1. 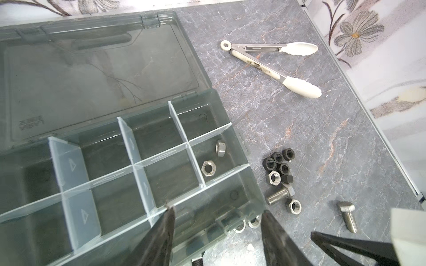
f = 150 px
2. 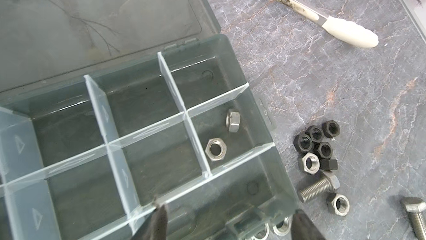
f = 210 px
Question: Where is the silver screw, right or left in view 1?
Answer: Right.

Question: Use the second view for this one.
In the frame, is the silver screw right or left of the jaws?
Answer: Right.

